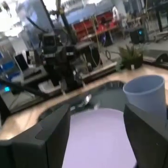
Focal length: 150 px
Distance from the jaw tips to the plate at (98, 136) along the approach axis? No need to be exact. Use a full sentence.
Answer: Moving straight along its axis, the tool tip reaches the level of the plate at (98, 136) after 9 in.
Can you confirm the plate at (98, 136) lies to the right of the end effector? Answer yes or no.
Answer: yes
